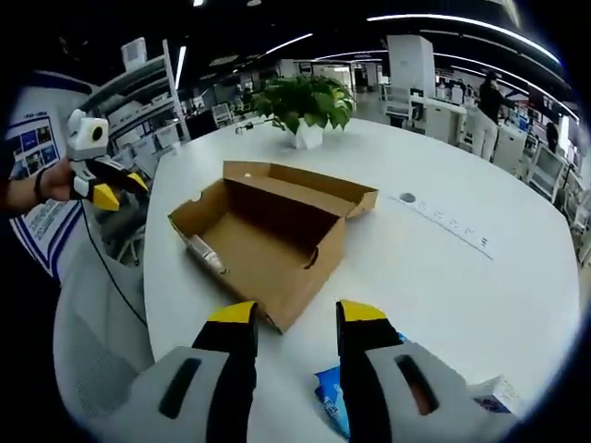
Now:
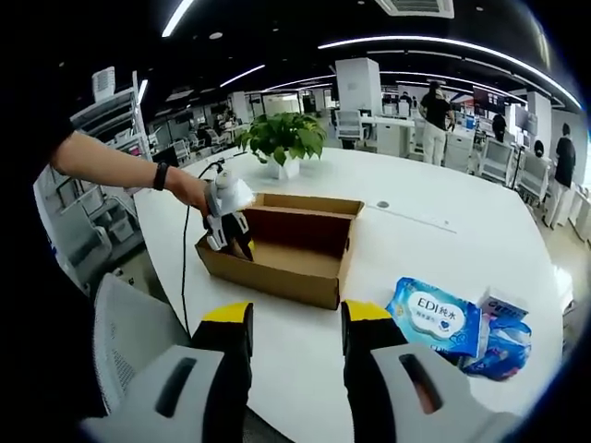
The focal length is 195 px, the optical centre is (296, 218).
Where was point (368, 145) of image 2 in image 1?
[417, 126]
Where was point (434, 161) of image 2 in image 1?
[483, 156]
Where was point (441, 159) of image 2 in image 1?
[491, 155]
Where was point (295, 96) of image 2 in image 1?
[346, 68]
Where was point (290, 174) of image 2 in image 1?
[310, 145]
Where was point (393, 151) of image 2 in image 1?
[441, 136]
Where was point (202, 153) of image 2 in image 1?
[246, 117]
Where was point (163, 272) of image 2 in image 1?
[151, 241]
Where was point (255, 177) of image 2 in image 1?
[276, 144]
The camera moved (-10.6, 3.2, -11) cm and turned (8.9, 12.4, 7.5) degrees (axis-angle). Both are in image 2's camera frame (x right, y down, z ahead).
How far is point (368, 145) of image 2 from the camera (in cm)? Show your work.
Same point in image 1: (417, 126)
Lens distortion: too large to triangulate
Depth ≈ 323.3 cm
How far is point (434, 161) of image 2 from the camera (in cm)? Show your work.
Same point in image 1: (483, 156)
Lens distortion: too large to triangulate
Depth ≈ 211.5 cm
